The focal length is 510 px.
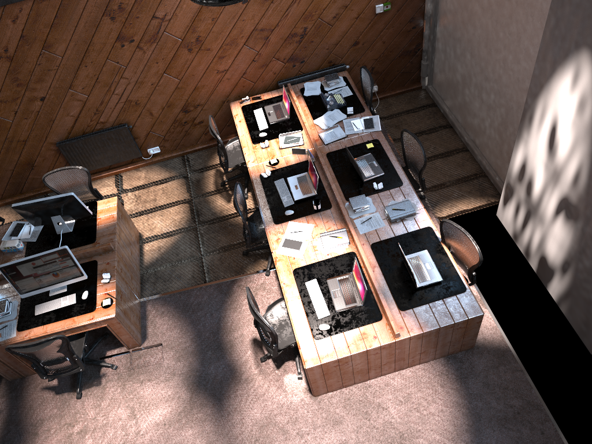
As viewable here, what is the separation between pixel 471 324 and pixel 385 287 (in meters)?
0.87

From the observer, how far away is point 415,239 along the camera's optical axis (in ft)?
17.5

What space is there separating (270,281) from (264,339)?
1.05 meters

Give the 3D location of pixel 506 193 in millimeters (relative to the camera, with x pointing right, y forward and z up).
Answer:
(2359, 5754, 321)

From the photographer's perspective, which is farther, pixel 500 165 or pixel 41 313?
pixel 500 165

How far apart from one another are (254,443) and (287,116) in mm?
4030

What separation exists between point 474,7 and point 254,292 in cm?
419

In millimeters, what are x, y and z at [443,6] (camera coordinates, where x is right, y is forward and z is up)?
(1925, 6709, 2818)

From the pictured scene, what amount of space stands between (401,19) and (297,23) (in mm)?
1489

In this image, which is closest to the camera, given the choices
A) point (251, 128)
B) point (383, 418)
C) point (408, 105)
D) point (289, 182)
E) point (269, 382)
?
point (383, 418)

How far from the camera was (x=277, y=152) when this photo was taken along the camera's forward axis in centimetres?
648

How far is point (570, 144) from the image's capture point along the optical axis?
4359 millimetres

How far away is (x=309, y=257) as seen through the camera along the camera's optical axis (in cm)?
541

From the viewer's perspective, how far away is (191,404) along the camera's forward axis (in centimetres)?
534

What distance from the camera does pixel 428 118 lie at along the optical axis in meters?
7.56

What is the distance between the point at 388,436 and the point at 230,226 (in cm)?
326

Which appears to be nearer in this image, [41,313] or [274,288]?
[41,313]

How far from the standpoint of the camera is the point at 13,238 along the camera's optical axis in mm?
6167

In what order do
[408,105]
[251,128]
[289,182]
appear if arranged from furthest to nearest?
1. [408,105]
2. [251,128]
3. [289,182]

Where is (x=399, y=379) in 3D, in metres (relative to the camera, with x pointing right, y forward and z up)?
(1.05, 5.21, -1.60)

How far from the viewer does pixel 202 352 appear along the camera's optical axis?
5707mm

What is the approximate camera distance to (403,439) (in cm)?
485

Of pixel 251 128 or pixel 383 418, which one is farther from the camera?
pixel 251 128
